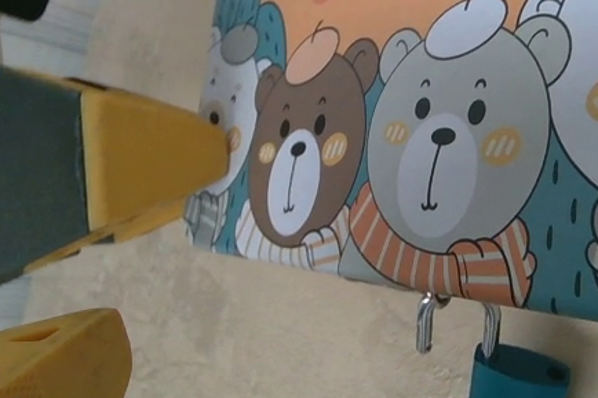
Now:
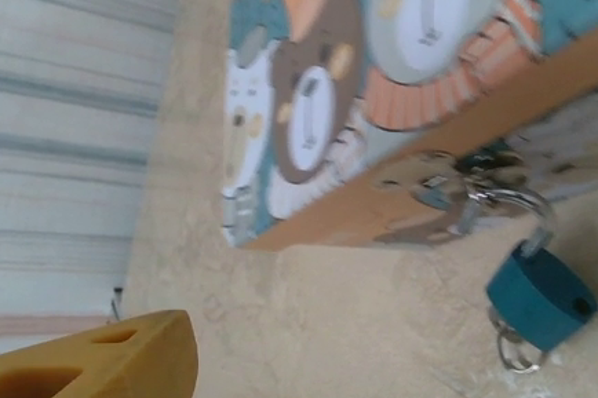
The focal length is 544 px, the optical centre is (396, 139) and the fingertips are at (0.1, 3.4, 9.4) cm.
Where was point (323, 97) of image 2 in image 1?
[311, 172]
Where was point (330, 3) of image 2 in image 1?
[334, 71]
